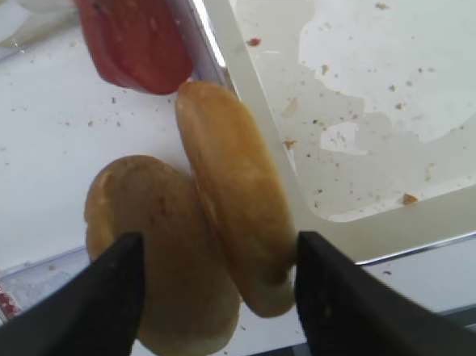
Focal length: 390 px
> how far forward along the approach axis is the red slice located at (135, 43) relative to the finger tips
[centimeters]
3.9 centimeters.
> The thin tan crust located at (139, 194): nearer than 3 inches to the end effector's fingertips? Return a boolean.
True
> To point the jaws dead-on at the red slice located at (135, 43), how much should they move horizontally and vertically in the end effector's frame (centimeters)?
Left by 2.9 centimeters, up by 6.1 centimeters.
